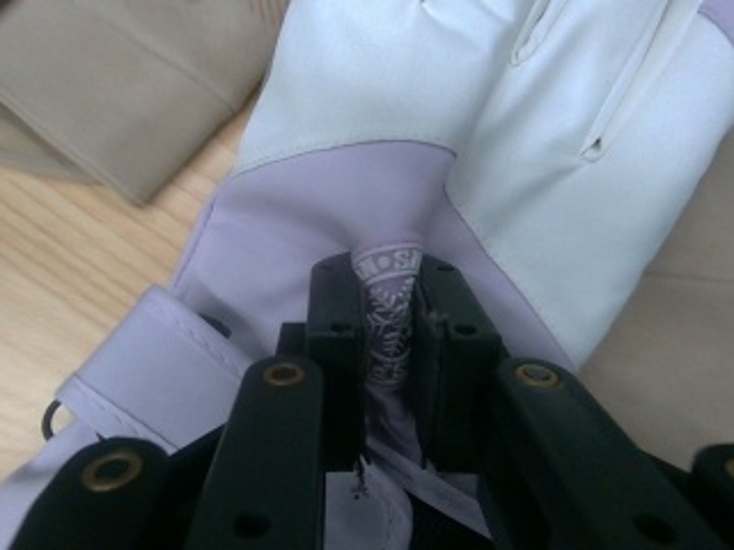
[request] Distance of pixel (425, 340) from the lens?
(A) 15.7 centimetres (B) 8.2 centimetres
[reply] (B) 8.2 centimetres
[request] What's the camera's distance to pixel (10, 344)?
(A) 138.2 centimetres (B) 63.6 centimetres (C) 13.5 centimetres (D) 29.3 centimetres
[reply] (C) 13.5 centimetres
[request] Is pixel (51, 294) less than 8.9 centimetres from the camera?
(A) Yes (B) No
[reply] (B) No
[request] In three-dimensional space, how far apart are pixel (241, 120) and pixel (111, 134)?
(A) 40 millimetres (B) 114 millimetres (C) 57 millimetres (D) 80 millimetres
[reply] (A) 40 millimetres
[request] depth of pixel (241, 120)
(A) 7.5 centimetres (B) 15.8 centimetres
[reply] (B) 15.8 centimetres
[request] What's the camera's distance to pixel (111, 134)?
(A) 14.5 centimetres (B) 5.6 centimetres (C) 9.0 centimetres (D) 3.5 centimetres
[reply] (A) 14.5 centimetres
